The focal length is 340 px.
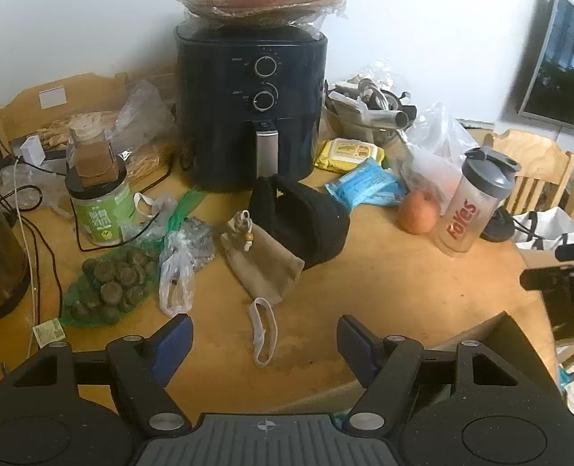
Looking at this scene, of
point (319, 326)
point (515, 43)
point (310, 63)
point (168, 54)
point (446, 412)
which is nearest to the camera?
point (446, 412)

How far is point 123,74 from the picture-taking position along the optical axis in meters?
0.660

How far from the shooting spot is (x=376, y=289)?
0.471m

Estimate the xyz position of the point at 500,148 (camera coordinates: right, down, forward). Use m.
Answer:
(0.475, -0.190, 0.627)

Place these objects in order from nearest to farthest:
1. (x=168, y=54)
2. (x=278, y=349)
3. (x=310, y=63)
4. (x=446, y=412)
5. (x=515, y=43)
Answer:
1. (x=446, y=412)
2. (x=278, y=349)
3. (x=310, y=63)
4. (x=168, y=54)
5. (x=515, y=43)

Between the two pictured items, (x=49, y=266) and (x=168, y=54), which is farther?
(x=168, y=54)

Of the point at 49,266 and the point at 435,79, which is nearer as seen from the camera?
the point at 49,266

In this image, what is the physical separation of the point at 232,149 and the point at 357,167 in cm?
24.4

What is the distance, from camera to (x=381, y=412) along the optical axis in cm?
6.0

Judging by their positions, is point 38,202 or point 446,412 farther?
point 38,202

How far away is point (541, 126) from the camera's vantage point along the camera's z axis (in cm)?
117.1

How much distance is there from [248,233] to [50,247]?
13.34 inches

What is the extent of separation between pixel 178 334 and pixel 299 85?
1.440 feet

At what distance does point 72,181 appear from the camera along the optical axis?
404mm

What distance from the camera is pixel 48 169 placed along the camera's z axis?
52.4 centimetres

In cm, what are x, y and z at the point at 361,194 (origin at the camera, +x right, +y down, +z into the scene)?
(12.9, -6.7, 57.9)

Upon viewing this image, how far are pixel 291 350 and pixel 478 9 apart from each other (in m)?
1.092

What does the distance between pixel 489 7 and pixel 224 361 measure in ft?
3.927

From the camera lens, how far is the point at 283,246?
0.445 metres

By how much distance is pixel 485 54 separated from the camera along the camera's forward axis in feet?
2.889

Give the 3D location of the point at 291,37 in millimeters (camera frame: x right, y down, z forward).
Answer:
(10, -277, 422)

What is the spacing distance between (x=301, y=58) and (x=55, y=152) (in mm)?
512

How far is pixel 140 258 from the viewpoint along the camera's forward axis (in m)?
0.420
